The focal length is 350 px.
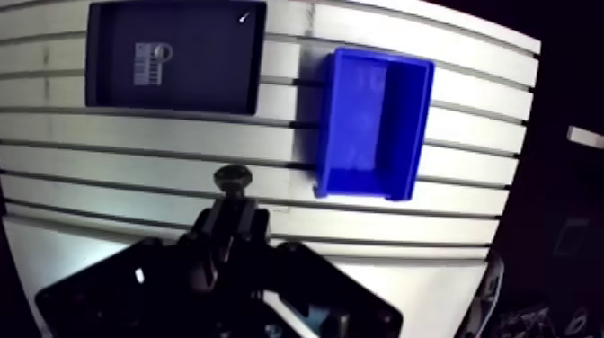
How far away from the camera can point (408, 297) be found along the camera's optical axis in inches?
19.47

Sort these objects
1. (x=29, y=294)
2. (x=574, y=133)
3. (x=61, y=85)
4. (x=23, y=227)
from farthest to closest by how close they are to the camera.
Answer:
(x=574, y=133) > (x=29, y=294) > (x=23, y=227) > (x=61, y=85)

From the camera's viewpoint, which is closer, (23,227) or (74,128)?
(74,128)

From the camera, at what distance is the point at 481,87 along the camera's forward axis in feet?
1.29

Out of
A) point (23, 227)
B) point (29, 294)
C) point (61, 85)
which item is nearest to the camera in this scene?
point (61, 85)

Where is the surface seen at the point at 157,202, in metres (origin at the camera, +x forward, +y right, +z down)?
(0.426, -0.185, 0.032)

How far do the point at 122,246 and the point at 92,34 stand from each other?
0.29m

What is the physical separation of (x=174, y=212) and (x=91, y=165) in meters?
0.14

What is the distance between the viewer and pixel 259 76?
1.167 ft

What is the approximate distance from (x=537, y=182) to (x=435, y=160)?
1.52m

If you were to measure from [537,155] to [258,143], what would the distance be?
1624mm

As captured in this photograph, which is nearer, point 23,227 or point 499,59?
point 499,59

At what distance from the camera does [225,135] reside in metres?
0.40

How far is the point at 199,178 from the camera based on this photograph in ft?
1.37

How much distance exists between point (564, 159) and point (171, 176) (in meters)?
1.91

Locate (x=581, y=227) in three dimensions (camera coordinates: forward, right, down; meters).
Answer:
(1.638, 1.810, 0.317)

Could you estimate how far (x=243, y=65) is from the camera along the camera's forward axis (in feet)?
1.21

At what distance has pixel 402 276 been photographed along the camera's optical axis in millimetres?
479

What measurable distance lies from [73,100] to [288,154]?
0.29 metres

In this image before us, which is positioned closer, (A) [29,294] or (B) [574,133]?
(A) [29,294]

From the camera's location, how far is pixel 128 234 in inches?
17.25

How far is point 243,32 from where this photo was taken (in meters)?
0.35

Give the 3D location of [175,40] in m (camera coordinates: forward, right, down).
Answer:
(0.352, -0.139, -0.156)
